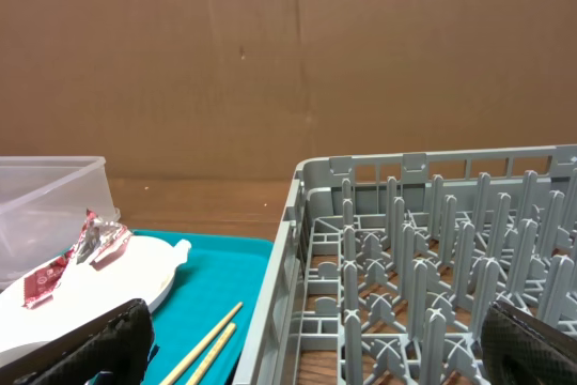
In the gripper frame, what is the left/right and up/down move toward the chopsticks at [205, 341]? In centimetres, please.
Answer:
Left: 10.0 cm, then down: 18.3 cm.
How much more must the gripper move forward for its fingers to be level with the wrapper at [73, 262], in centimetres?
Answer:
25.8 cm.
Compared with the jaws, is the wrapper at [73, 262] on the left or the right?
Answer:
Left.
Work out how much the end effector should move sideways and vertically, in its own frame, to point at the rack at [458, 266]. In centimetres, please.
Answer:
Right: 13.1 cm, then down: 12.5 cm.
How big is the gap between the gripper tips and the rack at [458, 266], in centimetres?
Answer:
26.3 cm.
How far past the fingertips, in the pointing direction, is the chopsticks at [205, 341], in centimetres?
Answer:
15.6 cm.
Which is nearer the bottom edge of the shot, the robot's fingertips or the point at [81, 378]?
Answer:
The point at [81, 378].
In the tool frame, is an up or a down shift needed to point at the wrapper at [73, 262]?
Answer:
Down.
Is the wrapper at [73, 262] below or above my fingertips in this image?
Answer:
Above.
